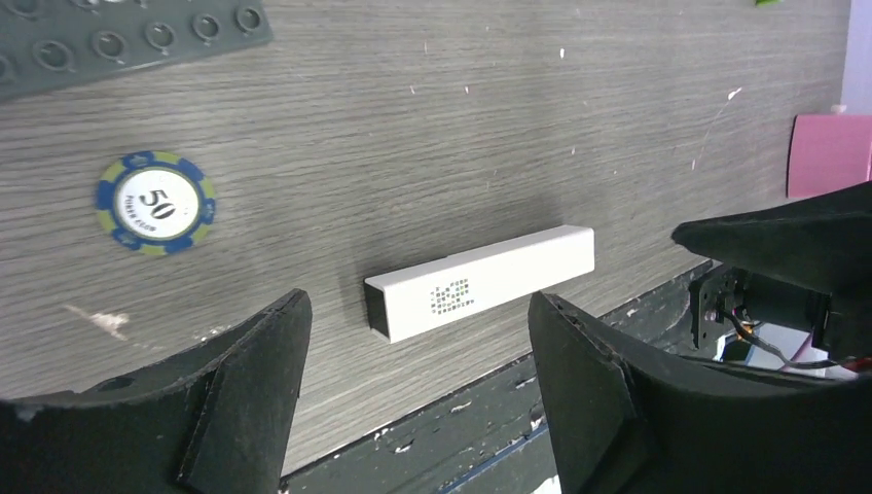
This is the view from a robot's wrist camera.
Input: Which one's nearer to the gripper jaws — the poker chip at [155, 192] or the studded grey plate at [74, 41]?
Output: The poker chip
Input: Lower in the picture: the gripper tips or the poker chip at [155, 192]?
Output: The gripper tips
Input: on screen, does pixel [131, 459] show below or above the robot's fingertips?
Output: Below
